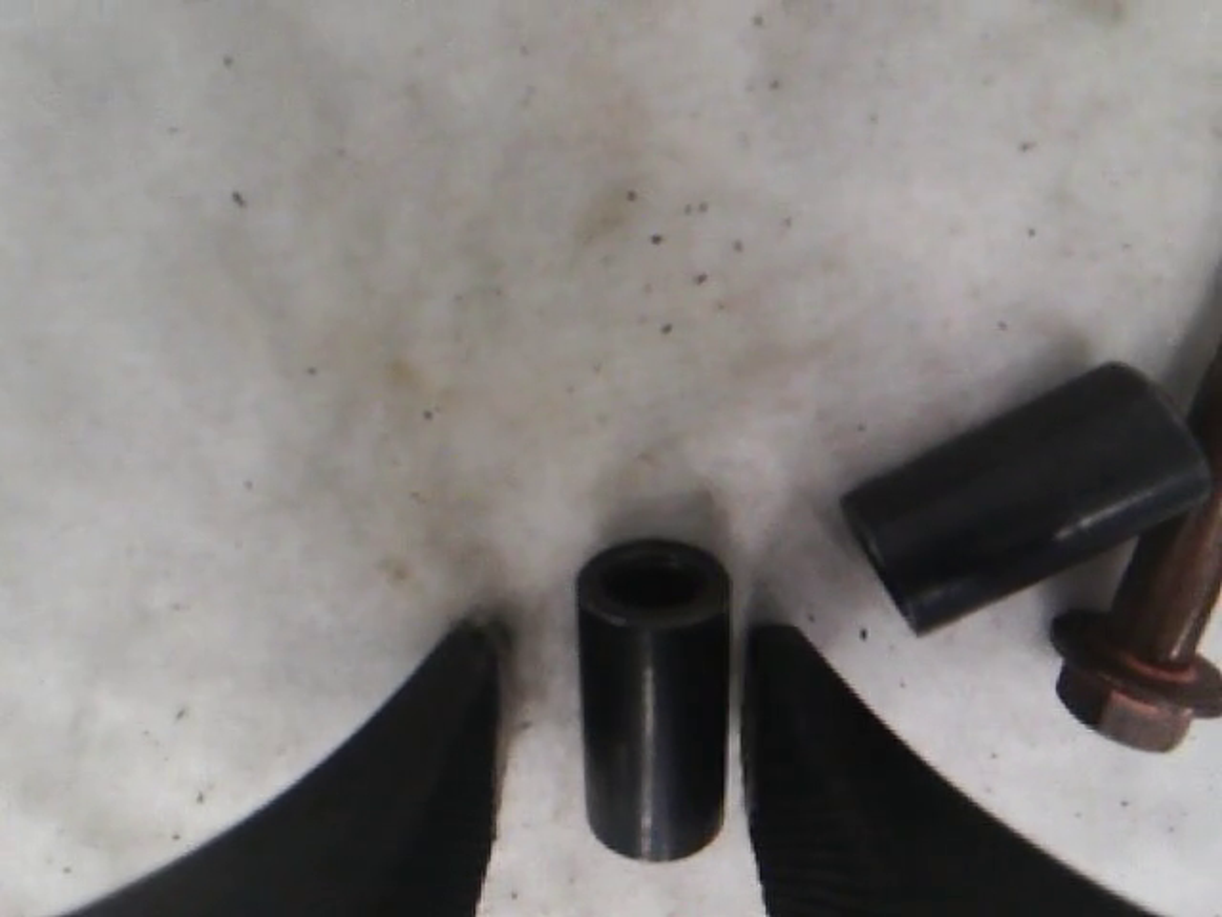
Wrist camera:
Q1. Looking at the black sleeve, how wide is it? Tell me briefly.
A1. About 17 mm.

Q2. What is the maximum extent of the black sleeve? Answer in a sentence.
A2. That's around 38 mm.

